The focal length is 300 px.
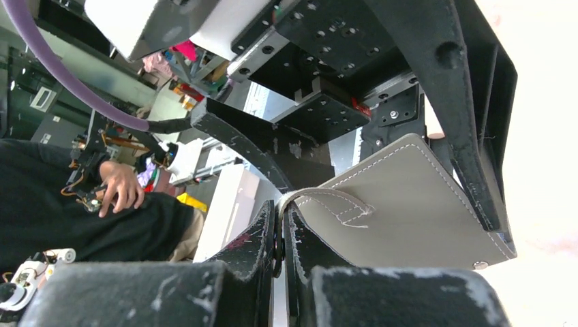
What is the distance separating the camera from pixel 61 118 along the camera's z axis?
4571 millimetres

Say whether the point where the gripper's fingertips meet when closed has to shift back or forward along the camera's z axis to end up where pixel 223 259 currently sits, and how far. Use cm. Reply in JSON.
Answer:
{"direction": "back", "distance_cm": 7.2}

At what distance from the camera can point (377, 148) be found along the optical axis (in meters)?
0.50

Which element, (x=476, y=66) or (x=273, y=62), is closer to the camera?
(x=476, y=66)

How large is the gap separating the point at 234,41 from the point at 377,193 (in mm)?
104

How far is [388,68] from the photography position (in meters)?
0.16

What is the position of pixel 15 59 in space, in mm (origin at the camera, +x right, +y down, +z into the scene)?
(-4084, -1580, 4349)

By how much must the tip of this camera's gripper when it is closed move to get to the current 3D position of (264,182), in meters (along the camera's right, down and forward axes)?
(-0.055, 0.021, 0.564)

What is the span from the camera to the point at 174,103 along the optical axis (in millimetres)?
4822

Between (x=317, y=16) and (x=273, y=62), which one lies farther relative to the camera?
(x=273, y=62)

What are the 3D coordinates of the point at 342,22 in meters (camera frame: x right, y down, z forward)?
(0.022, -0.058, 0.119)

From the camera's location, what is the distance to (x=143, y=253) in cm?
80.0

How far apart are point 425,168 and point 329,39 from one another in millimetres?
72

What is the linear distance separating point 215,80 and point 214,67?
0.26 metres

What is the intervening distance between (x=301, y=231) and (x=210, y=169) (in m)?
0.88

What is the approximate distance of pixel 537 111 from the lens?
0.35 meters

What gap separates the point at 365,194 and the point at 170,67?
13.329 ft

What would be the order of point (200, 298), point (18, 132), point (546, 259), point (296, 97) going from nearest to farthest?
point (200, 298) → point (296, 97) → point (546, 259) → point (18, 132)

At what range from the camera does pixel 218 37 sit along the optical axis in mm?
140

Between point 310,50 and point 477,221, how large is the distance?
0.376 feet

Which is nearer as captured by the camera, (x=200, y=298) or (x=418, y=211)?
(x=200, y=298)

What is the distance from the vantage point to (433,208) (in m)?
0.14

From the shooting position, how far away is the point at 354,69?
145 millimetres

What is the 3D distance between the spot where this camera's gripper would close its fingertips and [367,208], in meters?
0.05

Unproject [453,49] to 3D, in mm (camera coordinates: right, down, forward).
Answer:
(56, -39, 99)

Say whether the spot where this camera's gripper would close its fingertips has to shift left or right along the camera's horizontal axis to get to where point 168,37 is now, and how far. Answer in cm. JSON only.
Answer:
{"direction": "left", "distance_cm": 4.4}

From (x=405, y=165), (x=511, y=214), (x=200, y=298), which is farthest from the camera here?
(x=511, y=214)
